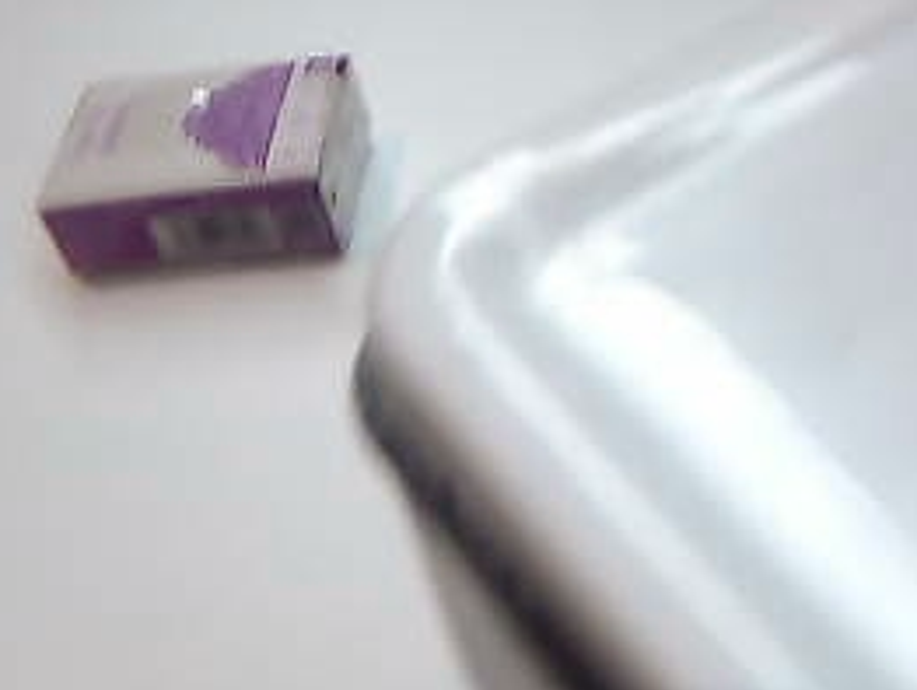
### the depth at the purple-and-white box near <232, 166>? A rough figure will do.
roughly 0.40 meters

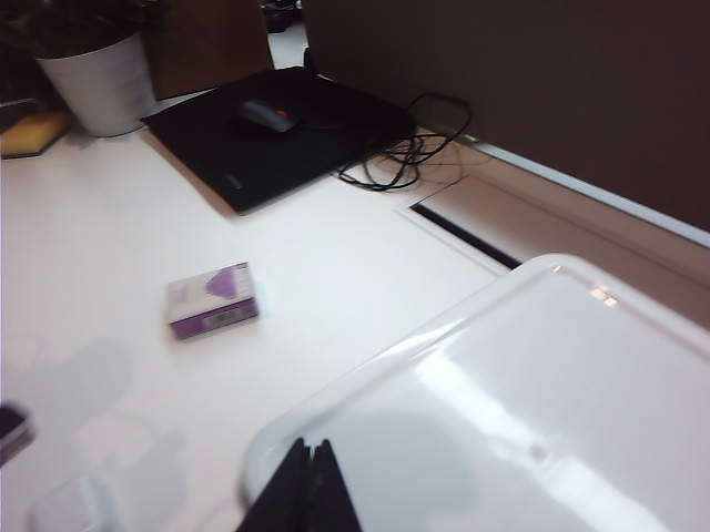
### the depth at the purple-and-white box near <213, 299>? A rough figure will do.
roughly 0.45 meters

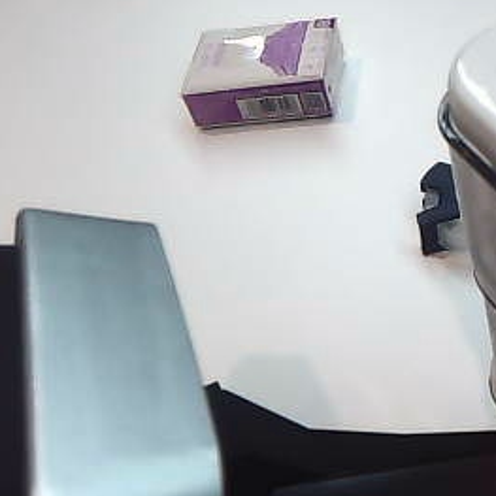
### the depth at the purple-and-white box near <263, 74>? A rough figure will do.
roughly 0.43 meters

